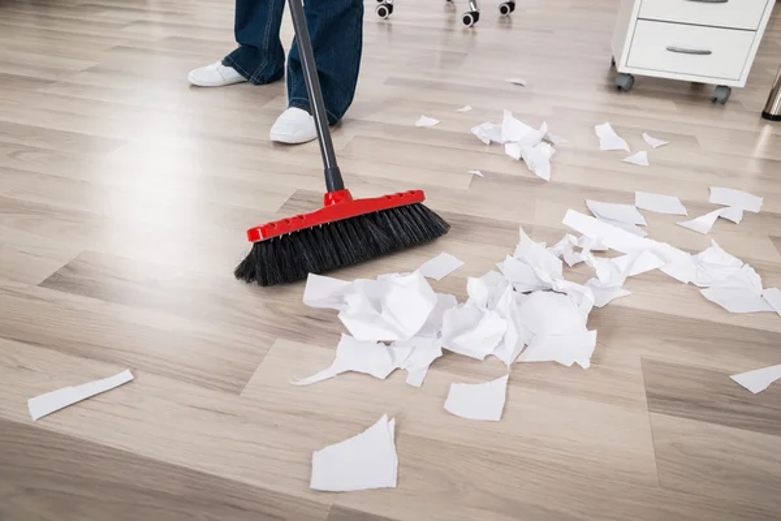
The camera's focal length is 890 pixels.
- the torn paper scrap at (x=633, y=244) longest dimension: 0.9 ft.
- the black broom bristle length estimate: 1.2 ft.
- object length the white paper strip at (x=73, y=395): 0.5 ft.
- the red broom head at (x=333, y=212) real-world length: 1.0 ft.
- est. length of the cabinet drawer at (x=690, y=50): 1.0 ft.
